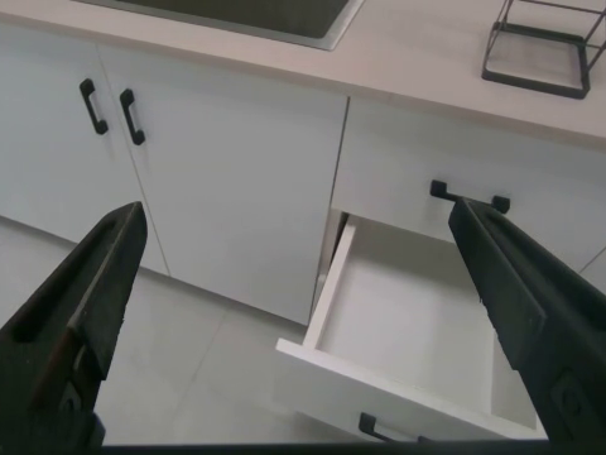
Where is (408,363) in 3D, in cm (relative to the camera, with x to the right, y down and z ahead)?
(16.7, 21.8, 69.1)

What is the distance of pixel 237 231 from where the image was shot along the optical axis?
78.8 cm

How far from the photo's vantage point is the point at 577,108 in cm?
49.3

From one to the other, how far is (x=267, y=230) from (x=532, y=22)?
1.727 feet

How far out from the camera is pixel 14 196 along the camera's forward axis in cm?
96.9

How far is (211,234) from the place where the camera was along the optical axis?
82.4 cm

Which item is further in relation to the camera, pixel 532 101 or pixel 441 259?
pixel 441 259

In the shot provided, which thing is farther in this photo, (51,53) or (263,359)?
(263,359)

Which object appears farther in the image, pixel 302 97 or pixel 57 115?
pixel 57 115

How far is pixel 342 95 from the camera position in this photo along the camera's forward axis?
0.510m

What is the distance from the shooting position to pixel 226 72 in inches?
20.89

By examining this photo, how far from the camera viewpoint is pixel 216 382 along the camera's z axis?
0.964 m

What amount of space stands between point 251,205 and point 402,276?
0.306 meters

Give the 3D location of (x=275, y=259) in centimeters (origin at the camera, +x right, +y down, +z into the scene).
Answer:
(-5.7, 6.2, 82.0)

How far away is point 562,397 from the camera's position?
8.6 cm

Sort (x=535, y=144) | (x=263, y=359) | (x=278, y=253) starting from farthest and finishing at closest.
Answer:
(x=263, y=359), (x=278, y=253), (x=535, y=144)

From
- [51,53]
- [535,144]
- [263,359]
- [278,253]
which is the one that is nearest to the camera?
[535,144]

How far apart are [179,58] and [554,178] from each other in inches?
18.61

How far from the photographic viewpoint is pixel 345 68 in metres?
0.504

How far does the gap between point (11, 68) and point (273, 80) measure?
0.460 m

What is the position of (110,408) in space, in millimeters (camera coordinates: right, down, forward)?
(-434, 407, 906)

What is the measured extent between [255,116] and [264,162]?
8.1 cm

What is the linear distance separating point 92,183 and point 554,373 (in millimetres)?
881
